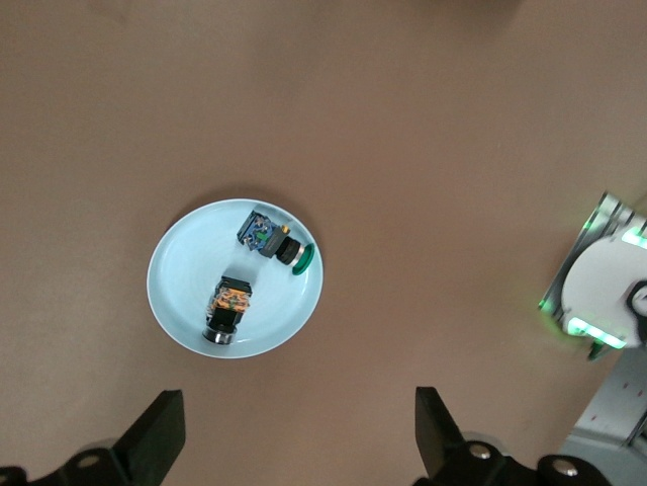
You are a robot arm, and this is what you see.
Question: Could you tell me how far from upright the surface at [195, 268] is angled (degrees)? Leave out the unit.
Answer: 87

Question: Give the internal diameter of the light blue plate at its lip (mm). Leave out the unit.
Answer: 178

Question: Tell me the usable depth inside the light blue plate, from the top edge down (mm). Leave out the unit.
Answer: 16

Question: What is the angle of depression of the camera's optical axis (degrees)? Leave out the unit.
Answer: 65

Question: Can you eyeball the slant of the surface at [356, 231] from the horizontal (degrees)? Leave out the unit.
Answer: 0

